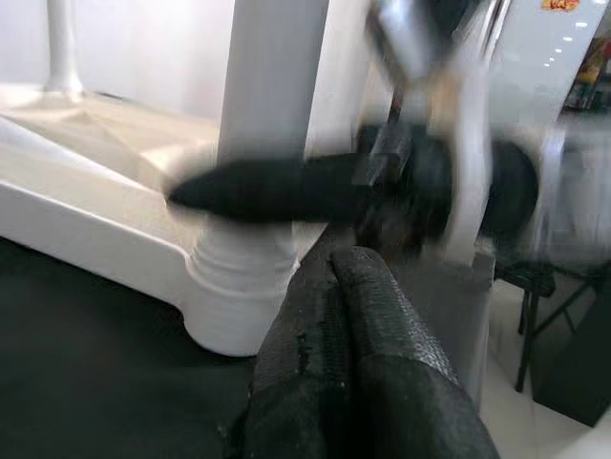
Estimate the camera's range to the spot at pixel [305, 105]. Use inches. 6.8 inches
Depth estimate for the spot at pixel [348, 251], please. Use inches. 3.6 inches
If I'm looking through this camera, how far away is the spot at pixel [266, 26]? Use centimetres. 15.9 centimetres
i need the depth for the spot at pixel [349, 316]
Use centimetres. 6.7 centimetres
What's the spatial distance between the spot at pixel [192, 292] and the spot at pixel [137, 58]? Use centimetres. 77.6 centimetres
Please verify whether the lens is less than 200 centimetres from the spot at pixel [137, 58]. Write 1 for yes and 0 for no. 1
